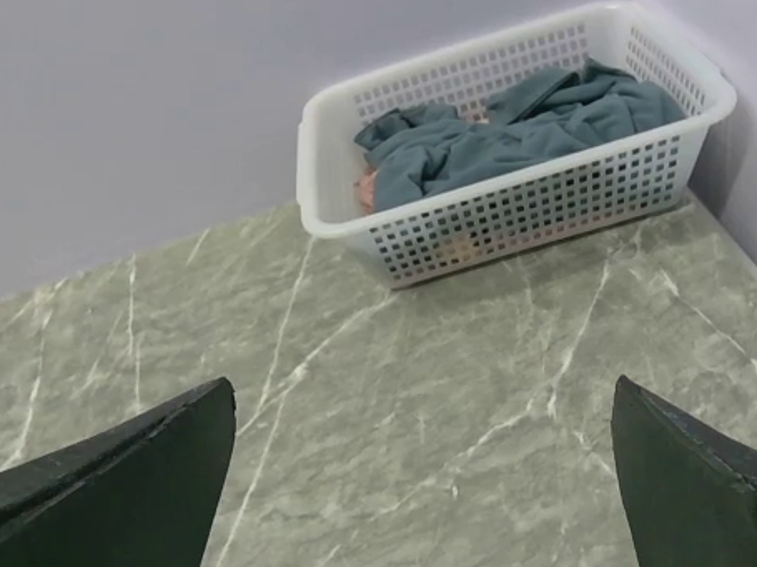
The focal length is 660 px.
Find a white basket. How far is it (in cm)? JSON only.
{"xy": [598, 187], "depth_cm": 51.5}
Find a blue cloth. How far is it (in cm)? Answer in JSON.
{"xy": [608, 115], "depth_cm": 54.7}
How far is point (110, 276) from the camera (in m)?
0.732
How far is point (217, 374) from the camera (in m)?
0.573
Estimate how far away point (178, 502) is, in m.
0.119
